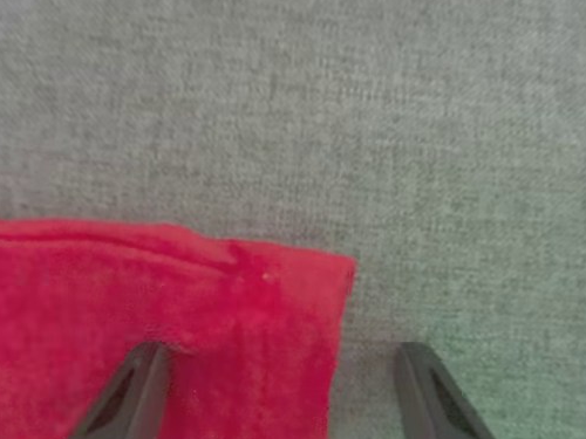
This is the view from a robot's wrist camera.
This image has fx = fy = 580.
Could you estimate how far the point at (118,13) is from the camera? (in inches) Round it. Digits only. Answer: 4
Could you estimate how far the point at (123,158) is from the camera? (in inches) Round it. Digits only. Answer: 4
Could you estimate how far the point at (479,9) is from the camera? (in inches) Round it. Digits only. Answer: 4
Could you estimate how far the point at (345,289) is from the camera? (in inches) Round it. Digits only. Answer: 4
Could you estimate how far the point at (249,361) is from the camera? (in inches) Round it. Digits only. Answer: 4
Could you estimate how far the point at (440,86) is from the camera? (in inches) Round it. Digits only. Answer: 4
